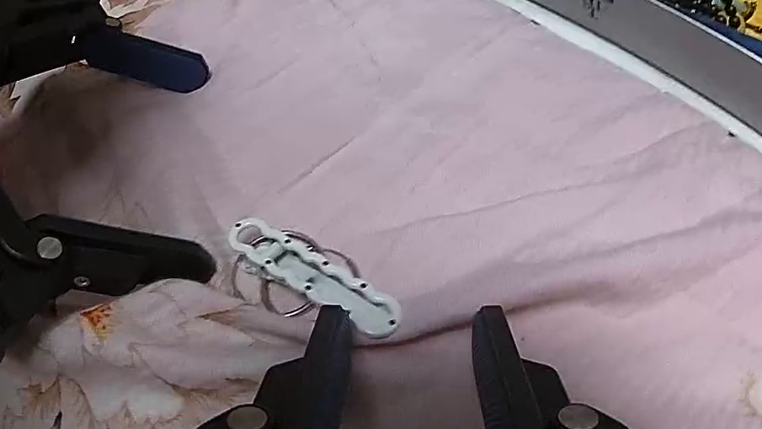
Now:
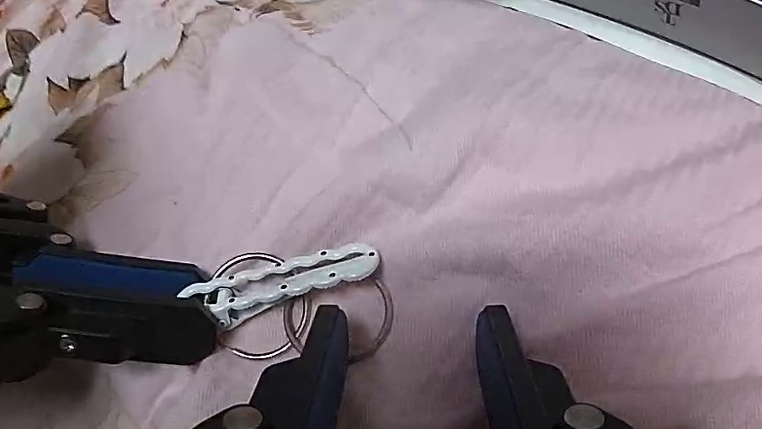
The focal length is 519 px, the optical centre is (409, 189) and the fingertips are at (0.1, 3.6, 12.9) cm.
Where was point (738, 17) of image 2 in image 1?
[643, 15]
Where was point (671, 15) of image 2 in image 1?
[594, 10]
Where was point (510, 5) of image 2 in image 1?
out of view
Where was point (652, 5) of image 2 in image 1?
[581, 1]
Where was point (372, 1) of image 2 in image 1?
out of view
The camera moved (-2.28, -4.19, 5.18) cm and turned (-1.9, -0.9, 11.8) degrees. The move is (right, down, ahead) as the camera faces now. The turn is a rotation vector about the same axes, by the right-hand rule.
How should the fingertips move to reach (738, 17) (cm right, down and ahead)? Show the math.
Match in image 1: (643, 15)
Lens distortion: too large to triangulate
Estimated depth ≈ 13.4 cm
Right of the camera ≈ 10.5 cm
Down from the camera ≈ -5.5 cm
From the fingertips = (right, down, depth) - fingertips = (10.5, -5.5, 13.4) - (0.1, 3.6, 12.9) = (10.4, -9.1, 0.5) cm
Would the fingertips close on that exact spot? no
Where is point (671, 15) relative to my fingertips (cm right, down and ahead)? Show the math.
Match in image 1: (594, 10)
Lens distortion: too large to triangulate
Estimated depth ≈ 15.5 cm
Right of the camera ≈ 9.0 cm
Down from the camera ≈ -6.0 cm
From the fingertips = (right, down, depth) - fingertips = (9.0, -6.0, 15.5) - (0.1, 3.6, 12.9) = (8.9, -9.6, 2.6) cm
Would the fingertips close on that exact spot? no
